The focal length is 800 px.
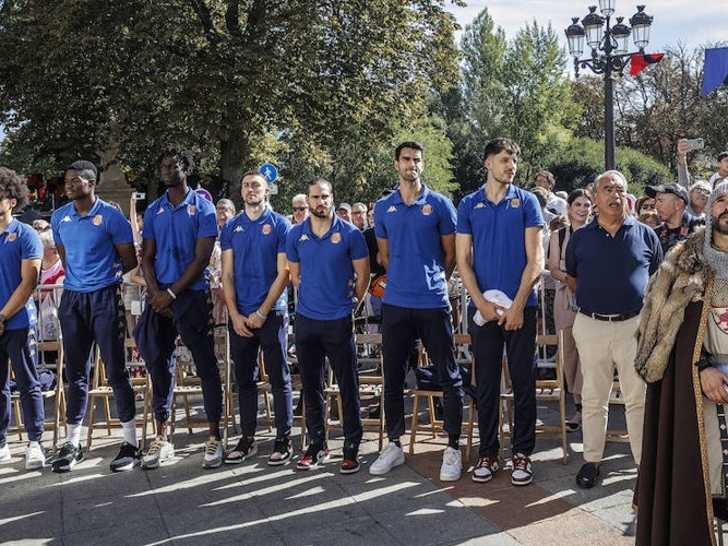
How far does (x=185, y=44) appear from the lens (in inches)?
734

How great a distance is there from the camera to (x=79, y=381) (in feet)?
19.6

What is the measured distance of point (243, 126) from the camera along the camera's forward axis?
19.0 metres

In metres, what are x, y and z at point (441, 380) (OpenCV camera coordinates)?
(0.51, 0.72, 5.42)

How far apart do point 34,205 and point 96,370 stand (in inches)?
1124

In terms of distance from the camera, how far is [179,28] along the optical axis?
1749 cm

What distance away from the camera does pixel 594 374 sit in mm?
5150

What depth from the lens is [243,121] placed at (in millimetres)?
18850

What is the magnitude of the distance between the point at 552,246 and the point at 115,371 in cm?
387

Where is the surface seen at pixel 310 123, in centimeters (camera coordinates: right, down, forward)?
(-138, -382, 2037)

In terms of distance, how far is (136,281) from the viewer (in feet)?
20.8

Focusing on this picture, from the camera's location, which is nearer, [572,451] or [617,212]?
[617,212]

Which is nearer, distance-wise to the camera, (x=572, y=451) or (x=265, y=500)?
(x=265, y=500)

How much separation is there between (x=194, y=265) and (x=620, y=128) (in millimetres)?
42299

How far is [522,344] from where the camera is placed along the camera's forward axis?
5254 millimetres

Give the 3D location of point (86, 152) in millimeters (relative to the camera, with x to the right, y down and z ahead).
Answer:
(-7791, -3390, 22148)

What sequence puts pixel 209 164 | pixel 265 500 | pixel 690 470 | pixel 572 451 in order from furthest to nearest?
pixel 209 164
pixel 572 451
pixel 265 500
pixel 690 470

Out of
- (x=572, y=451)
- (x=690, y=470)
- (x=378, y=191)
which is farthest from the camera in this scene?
(x=378, y=191)

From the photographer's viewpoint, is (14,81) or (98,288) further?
(14,81)

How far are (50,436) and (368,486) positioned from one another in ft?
10.2

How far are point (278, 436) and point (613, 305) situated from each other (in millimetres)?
2471

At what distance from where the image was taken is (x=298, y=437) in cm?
651

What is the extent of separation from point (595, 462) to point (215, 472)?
2.54 m
